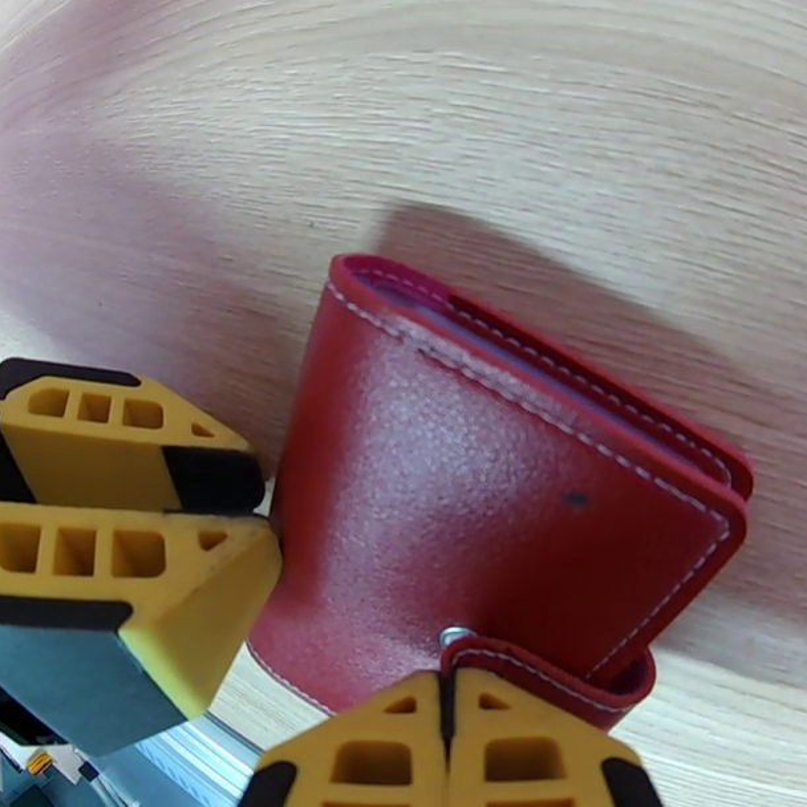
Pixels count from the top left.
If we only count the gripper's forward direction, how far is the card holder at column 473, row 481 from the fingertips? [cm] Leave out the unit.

0.8

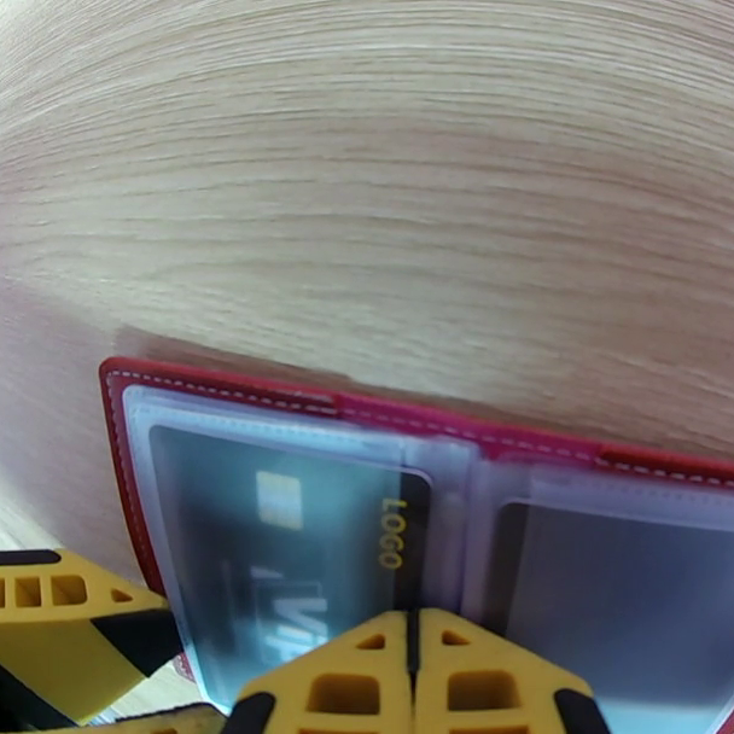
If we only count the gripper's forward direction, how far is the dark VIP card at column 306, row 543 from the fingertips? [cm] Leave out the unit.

0.6

